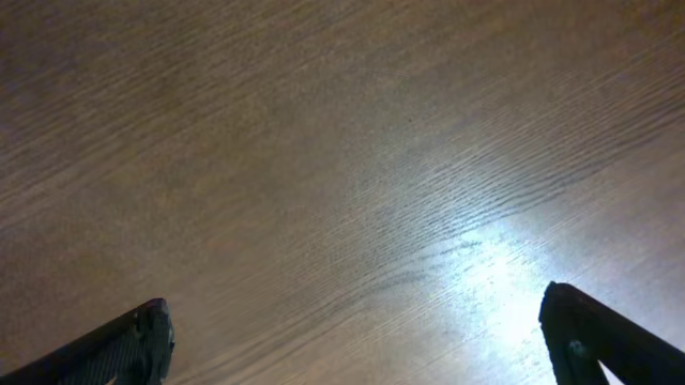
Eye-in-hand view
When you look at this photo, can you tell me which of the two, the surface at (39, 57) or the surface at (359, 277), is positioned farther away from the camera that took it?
The surface at (359, 277)

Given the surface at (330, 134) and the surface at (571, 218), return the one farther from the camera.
The surface at (571, 218)

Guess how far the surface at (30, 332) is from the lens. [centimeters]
21.3 cm

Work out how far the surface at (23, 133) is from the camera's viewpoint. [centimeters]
18.9 cm

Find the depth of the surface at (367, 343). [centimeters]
26.1 cm

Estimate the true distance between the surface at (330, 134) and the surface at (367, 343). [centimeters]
15.9 cm

